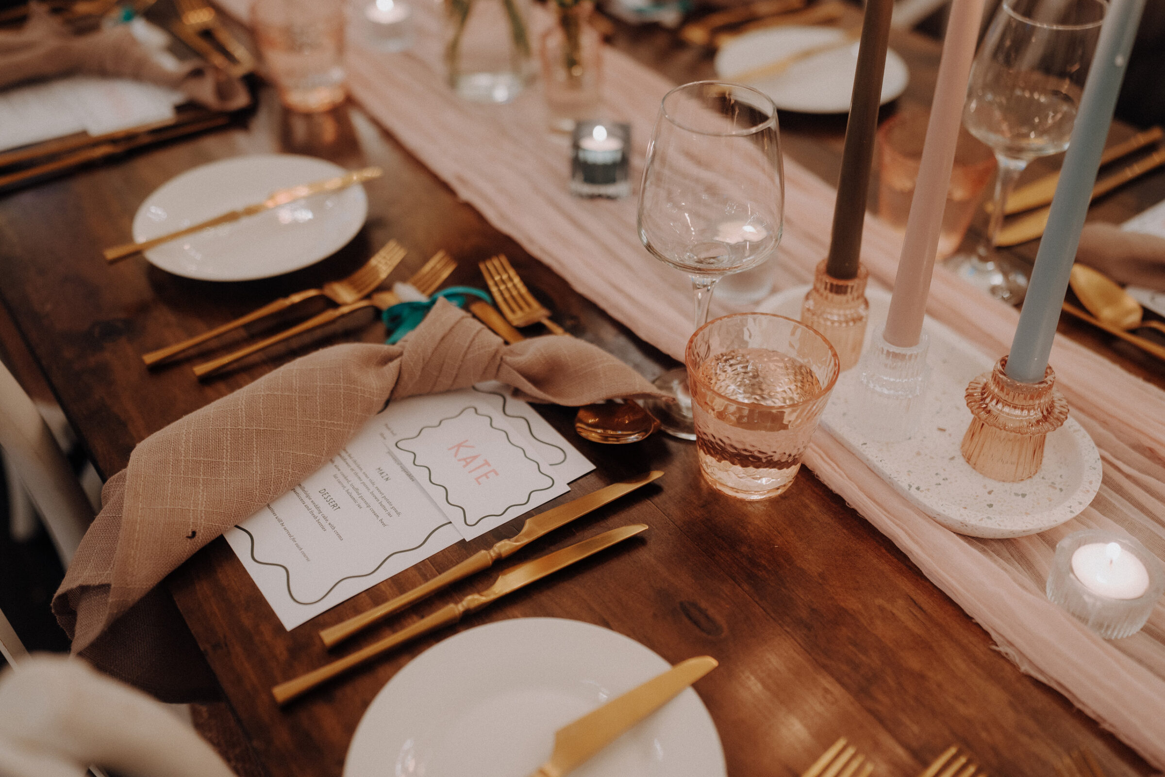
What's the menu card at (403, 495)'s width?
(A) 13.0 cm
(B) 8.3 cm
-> B
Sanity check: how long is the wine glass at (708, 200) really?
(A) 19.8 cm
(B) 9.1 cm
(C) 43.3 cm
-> A
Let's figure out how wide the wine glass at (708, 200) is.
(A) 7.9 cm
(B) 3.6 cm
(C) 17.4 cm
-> A
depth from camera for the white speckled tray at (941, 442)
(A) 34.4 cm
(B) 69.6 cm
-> B
